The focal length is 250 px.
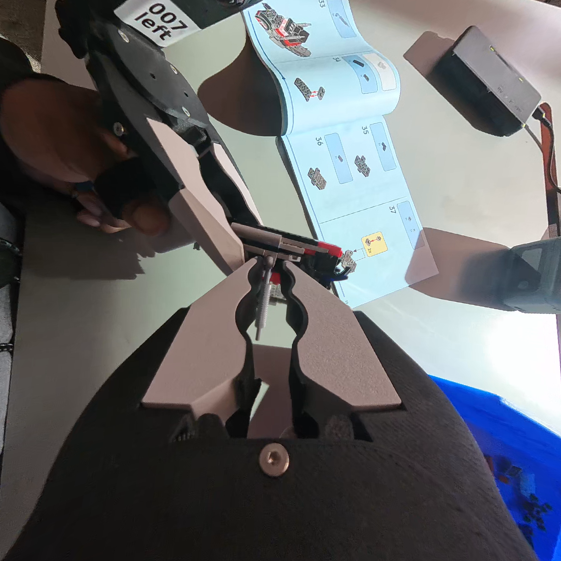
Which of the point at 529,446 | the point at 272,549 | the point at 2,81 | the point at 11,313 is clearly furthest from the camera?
the point at 529,446

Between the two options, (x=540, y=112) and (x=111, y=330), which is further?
(x=540, y=112)

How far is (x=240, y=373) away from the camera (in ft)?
0.23

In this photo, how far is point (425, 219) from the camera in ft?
0.99

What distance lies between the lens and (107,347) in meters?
0.22

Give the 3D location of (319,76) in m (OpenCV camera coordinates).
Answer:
(0.037, -0.196, 0.251)

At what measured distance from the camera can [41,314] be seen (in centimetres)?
21.0

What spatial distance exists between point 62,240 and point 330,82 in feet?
0.95

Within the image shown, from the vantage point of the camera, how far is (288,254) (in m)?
0.16

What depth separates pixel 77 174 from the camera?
0.16 m

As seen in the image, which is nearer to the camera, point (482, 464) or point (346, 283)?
point (482, 464)

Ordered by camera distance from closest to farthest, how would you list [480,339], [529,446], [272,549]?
1. [272,549]
2. [529,446]
3. [480,339]

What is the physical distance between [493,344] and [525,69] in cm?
37.5

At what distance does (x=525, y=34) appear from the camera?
1.198 feet

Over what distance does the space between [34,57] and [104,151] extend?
1.39 meters

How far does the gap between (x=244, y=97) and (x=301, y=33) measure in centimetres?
10.3

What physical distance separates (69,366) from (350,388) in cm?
24.9

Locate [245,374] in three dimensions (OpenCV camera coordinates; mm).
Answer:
(-10, 27, 71)

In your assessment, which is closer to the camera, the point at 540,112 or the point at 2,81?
the point at 2,81

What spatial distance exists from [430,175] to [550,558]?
0.45m

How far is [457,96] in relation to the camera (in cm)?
32.9

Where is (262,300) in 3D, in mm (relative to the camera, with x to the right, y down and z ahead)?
(-12, 13, 159)

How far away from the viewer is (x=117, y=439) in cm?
5.5
